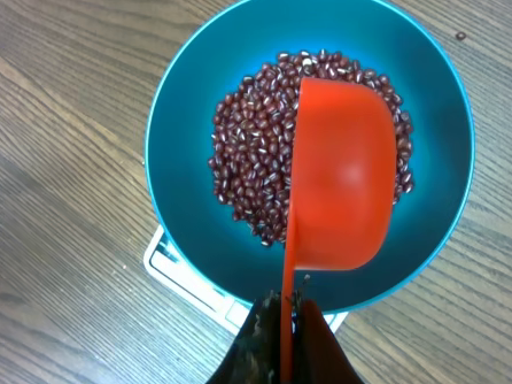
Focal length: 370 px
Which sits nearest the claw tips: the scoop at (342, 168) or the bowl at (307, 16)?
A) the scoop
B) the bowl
A
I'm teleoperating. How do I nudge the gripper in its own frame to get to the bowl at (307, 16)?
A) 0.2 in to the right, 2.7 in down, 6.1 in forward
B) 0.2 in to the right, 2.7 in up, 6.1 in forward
B
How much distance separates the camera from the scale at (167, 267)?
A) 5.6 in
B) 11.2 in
B
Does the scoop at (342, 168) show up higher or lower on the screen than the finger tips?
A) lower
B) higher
B
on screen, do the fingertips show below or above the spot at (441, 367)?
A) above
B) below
A
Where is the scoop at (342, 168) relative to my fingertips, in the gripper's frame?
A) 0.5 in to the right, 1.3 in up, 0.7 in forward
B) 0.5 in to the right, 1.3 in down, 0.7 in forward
A
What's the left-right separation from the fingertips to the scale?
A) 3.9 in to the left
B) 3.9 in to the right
A
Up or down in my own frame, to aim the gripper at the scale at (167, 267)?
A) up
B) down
B
